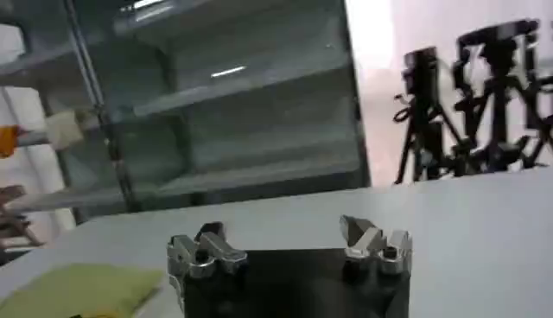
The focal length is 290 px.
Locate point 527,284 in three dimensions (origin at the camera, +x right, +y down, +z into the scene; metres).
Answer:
(0.234, 0.113, 0.268)

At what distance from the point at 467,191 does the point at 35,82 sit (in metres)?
2.152

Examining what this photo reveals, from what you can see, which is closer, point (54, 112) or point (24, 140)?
point (24, 140)

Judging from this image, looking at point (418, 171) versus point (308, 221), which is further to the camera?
point (418, 171)

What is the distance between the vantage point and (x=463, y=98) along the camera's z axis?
39.17 inches

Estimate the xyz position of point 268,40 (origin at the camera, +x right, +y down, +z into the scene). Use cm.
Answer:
(-5.6, -59.9, 137.6)

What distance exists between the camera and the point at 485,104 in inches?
40.74

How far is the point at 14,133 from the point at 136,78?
75.3 centimetres

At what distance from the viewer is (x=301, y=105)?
1379mm

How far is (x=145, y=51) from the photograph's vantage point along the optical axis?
1.383 metres

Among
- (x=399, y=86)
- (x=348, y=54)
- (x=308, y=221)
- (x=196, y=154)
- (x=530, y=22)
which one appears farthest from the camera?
(x=196, y=154)

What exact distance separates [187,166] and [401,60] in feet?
4.037

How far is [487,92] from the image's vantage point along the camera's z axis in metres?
1.014

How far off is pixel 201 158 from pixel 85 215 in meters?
0.997

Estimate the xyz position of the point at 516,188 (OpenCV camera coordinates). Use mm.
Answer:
(373, 38, 448)

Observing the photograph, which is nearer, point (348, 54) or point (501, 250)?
point (501, 250)

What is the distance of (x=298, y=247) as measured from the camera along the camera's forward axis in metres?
0.421

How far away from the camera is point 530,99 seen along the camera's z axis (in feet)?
3.370

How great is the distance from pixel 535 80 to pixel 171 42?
1.604 m

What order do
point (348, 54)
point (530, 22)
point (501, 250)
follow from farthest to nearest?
point (530, 22) → point (348, 54) → point (501, 250)

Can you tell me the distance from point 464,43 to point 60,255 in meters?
1.307

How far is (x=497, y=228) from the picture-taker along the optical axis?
1.188 ft

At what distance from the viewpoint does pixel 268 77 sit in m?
1.017
